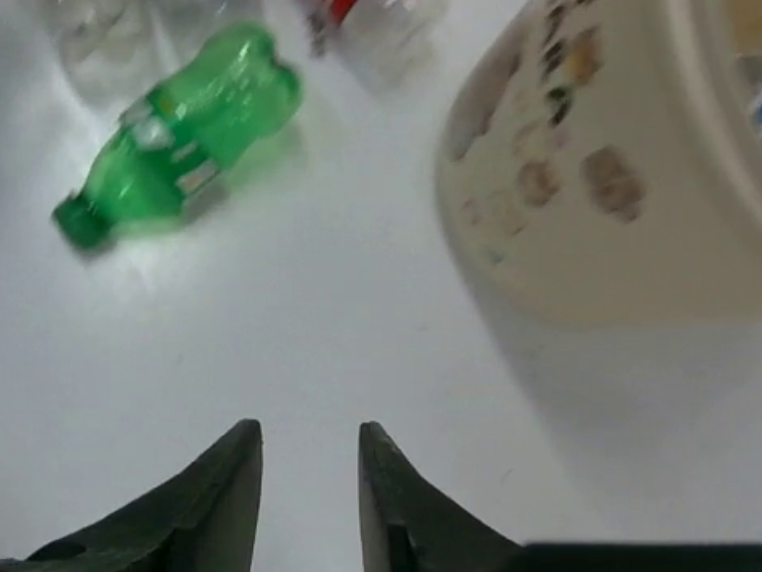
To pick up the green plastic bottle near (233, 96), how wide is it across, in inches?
Around 2.2 inches

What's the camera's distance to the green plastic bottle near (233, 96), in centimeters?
Around 34.8 centimeters

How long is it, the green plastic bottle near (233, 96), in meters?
Around 0.153 meters

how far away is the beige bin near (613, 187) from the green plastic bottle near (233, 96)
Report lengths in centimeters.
Around 20.3 centimeters

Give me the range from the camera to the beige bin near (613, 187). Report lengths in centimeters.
Around 28.4 centimeters

